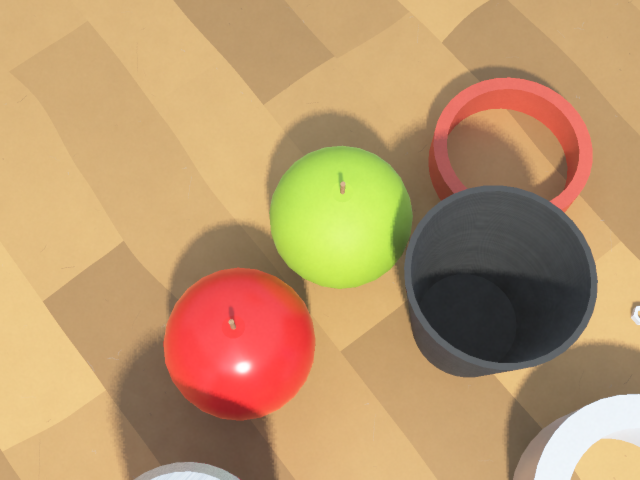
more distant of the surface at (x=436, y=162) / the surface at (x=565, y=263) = surface at (x=436, y=162)
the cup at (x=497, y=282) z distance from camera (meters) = 0.458
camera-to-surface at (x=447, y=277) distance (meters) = 0.463
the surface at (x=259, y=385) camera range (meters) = 0.386
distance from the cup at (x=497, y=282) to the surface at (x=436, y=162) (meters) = 0.076
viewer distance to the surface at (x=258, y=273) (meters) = 0.410
